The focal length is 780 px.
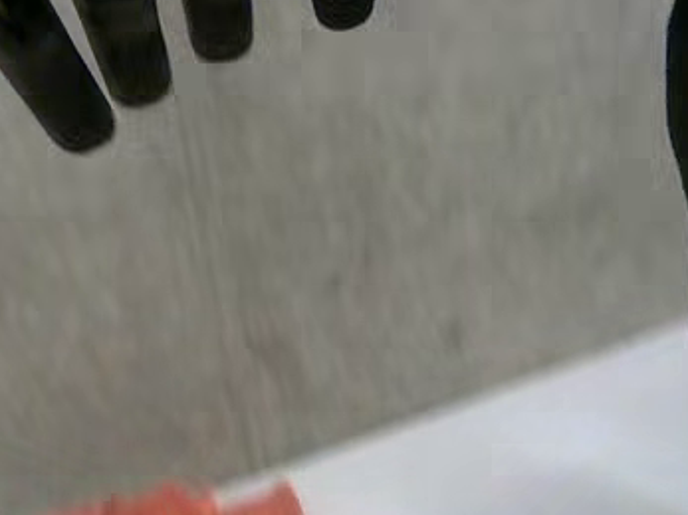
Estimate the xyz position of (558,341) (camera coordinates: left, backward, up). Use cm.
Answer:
(-22.4, -80.5, -8.9)

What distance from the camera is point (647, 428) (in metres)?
0.617

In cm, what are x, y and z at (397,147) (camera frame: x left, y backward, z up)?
(-4.8, -69.9, 9.6)

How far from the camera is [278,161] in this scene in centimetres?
65.1

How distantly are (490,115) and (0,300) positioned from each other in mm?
453

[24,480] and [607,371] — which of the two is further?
[607,371]

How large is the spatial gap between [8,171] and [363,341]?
32.1 centimetres

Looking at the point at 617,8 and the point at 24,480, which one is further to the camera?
the point at 617,8

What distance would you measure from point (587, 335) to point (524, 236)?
0.142 metres

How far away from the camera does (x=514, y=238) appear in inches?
30.16

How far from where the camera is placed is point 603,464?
572mm

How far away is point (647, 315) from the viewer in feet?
2.813

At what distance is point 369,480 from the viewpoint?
0.619 meters

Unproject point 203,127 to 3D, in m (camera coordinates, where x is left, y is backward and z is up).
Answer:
(0.109, -0.621, 0.100)

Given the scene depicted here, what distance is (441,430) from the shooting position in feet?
2.289

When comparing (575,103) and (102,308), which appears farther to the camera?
(575,103)

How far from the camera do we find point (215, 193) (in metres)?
0.629

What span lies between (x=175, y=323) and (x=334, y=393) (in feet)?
0.522

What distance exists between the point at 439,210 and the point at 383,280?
0.084 m

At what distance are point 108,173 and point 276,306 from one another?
6.79 inches

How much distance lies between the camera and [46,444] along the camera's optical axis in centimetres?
58.8
